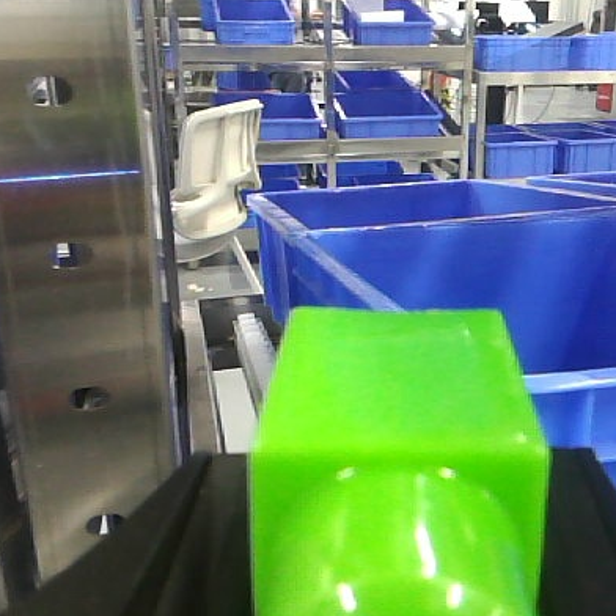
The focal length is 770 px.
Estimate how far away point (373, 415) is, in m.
0.091
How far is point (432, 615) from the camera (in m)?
0.075
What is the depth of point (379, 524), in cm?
8.1
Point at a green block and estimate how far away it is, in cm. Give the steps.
Location: (392, 409)
Edges: (250, 498), (546, 498)
Size in the image = 546 - 250 = 296 px
Physical size ≈ 3.3 cm
Depth = focal length × physical size / size in the image = 770 × 3.3 / 296 = 8.6 cm
